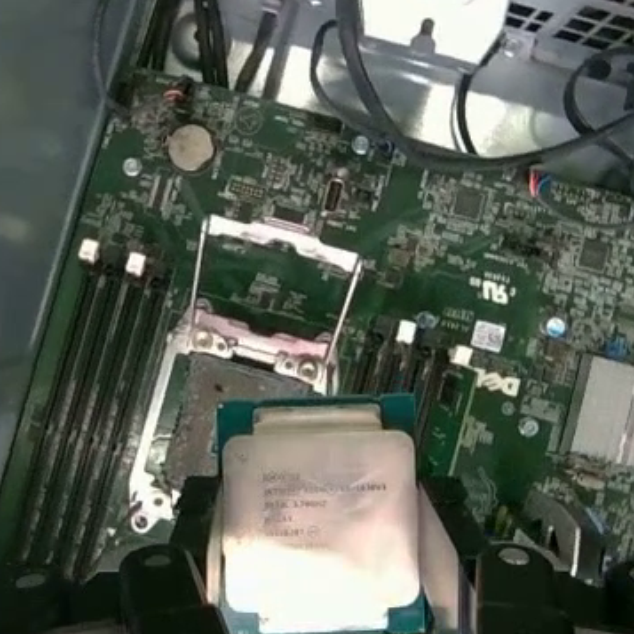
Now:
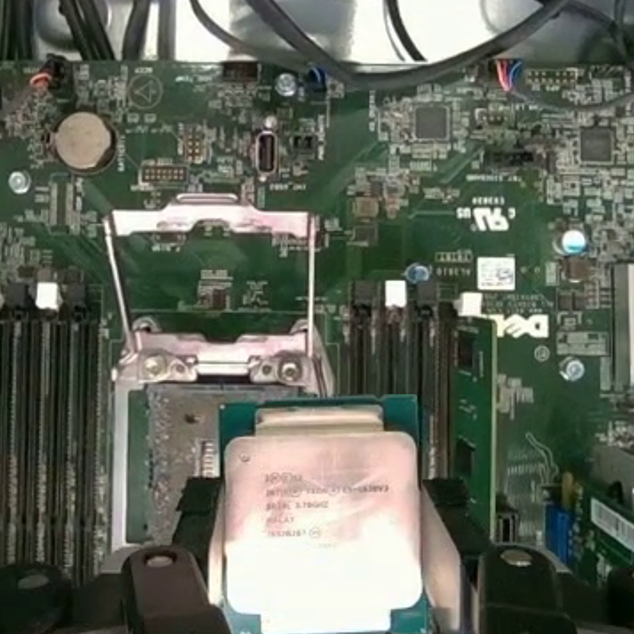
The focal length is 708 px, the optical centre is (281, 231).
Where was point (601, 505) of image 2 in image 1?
[522, 534]
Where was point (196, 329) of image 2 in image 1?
[242, 318]
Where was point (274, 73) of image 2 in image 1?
[353, 133]
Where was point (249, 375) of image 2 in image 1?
[274, 365]
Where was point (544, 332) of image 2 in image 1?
[514, 392]
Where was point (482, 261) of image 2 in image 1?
[479, 324]
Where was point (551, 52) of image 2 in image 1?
[577, 172]
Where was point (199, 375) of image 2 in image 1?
[235, 355]
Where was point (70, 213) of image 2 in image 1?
[165, 202]
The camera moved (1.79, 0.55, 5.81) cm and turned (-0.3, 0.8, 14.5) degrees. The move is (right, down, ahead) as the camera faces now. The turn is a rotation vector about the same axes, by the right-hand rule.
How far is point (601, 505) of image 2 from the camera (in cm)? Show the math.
Match in image 1: (522, 534)
Lens distortion: small
Corrected for the turn = (522, 534) rotated by (0.3, -0.8, -14.5) degrees = (578, 460)
Disparity in y = 460 - 505 = -45 px
Pixels from centre = 460 - 231 = 229 px
Depth = (focal length · move down - pixels from centre · move ahead) / disparity = (708 · 0.55 - 229 · 5.81) / (-45) = (389.4 - 1330.49) / (-45) = -941.09 / (-45) = 20.9 cm
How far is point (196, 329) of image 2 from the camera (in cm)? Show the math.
Match in image 1: (242, 318)
Lens distortion: small
Corrected for the turn = (242, 318) rotated by (0.3, -0.8, -14.5) degrees = (255, 323)
Disparity in x = 255 - 196 = 59 px
Pixels from centre = 255 - 281 = -26 px
Depth = (focal length · move right - pixels from centre · move ahead) / disparity = (708 · 1.79 - (-26) · 5.81) / 59 = (1267.32 - (-151.06)) / 59 = 1418.38 / 59 = 24.0 cm
